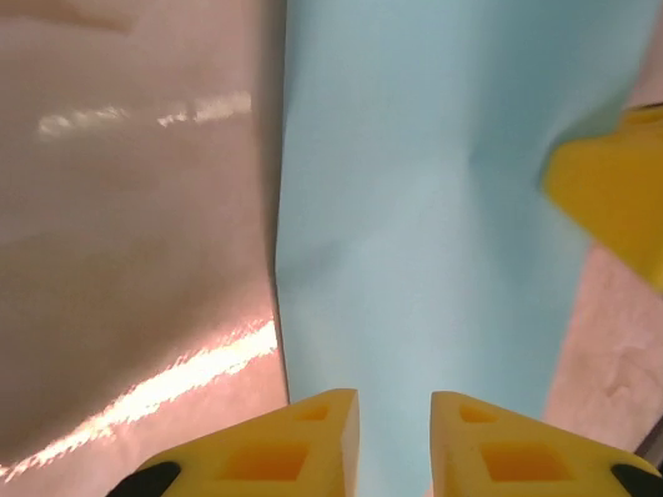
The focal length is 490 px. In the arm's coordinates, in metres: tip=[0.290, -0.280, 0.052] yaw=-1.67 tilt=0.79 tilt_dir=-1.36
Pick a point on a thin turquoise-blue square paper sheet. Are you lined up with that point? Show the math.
Thin turquoise-blue square paper sheet: at (451, 51)
Going straight down, the gripper lands at: (283, 344)
Gap right in the image ~ 0.049 m
Gap up in the image ~ 0.071 m
Image right, in the arm's axes = (cos(yaw), sin(yaw)) = (cos(-1.67), sin(-1.67)) = (-0.099, -0.995)
Image up, in the arm's axes = (-sin(yaw), cos(yaw)) = (0.995, -0.099)
Move = gap right * image right + gap up * image up = 0.049 * (-0.099, -0.995) + 0.071 * (0.995, -0.099) = (0.066, -0.056) m
Target = tip + move = (0.290, -0.280) + (0.066, -0.056) = (0.356, -0.336) m
Length of the move = sqrt(0.066**2 + (-0.056)**2) = 0.087 m
Lined up (within 0.02 m)? 0.087 >= 0.02, so no
